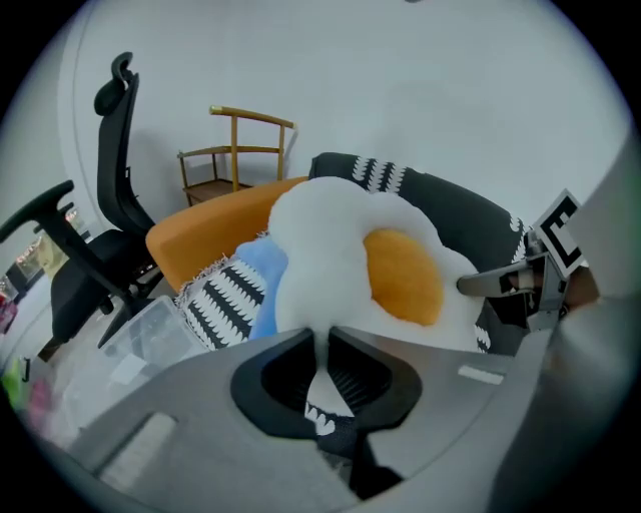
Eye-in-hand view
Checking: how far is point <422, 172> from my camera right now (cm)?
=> Estimated at 42.6 centimeters.
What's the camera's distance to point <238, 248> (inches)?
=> The depth is 12.0 inches.
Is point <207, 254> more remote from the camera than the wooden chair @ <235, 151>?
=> No.
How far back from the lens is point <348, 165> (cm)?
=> Estimated at 50.9 centimeters.
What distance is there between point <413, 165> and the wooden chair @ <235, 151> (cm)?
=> roughly 60.4 centimeters
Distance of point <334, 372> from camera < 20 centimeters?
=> Yes.
